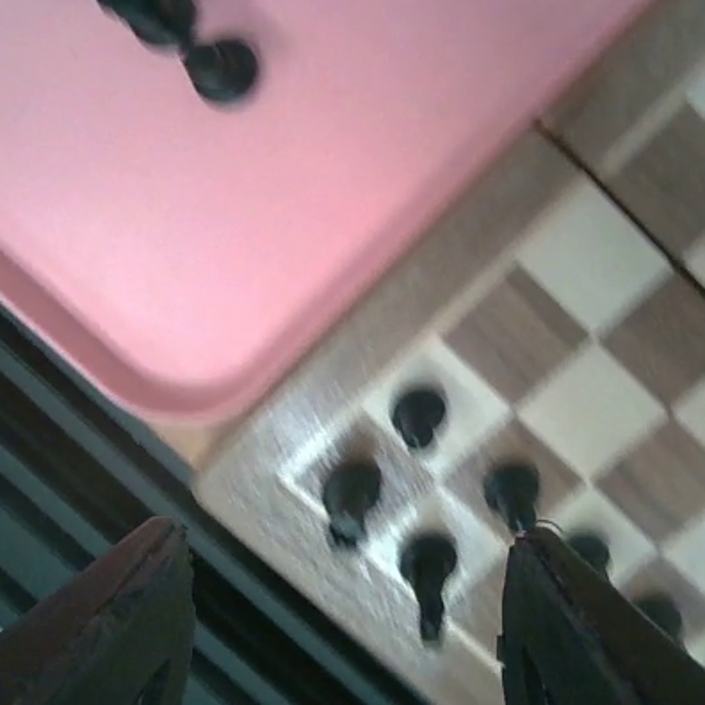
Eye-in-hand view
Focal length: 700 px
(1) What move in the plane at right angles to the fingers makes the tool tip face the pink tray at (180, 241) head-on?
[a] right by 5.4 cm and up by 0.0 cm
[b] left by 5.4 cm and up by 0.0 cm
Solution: [b]
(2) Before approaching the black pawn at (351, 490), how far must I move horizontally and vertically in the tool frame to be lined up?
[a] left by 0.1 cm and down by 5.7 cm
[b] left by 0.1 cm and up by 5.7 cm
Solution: [a]
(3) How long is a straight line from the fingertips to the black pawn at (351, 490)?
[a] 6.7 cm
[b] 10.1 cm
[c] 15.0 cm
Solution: [b]
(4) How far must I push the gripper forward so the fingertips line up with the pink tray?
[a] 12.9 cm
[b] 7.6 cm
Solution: [a]
